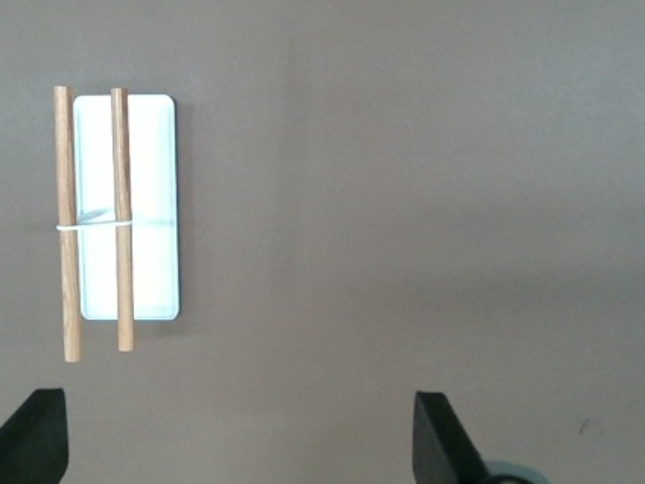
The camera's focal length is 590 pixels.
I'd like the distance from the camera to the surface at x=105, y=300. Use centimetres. Depth: 61.9 centimetres.
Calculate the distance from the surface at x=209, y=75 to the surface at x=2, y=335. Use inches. Best guess: 14.5 inches.
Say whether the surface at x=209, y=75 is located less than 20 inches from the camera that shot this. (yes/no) No.
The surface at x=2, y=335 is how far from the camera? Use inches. The camera is 25.0 inches from the surface at x=2, y=335.
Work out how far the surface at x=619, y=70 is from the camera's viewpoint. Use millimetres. 637 millimetres from the camera.
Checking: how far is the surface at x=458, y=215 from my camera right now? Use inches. The camera is 25.5 inches from the surface at x=458, y=215.
